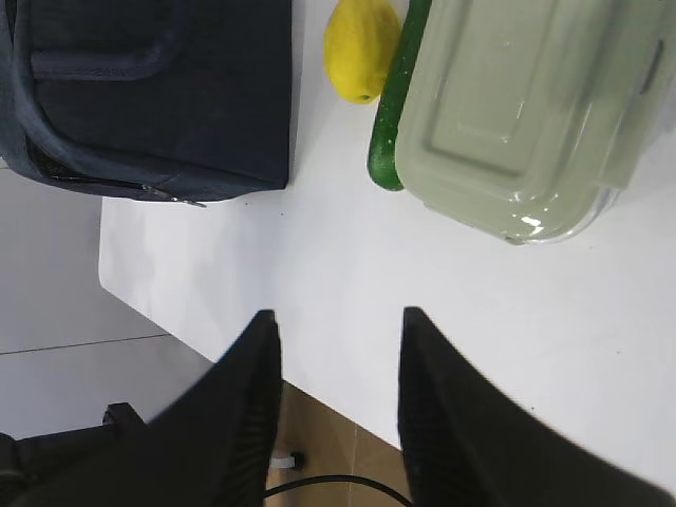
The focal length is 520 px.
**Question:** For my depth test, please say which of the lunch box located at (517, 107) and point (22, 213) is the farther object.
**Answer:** point (22, 213)

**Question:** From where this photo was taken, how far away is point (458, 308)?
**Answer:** about 0.291 m

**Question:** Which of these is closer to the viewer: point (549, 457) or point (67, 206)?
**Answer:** point (549, 457)

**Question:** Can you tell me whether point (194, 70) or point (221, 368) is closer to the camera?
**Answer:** point (221, 368)

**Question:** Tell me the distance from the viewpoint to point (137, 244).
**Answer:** about 0.686 m

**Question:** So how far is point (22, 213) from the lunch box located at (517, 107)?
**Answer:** about 1.238 m

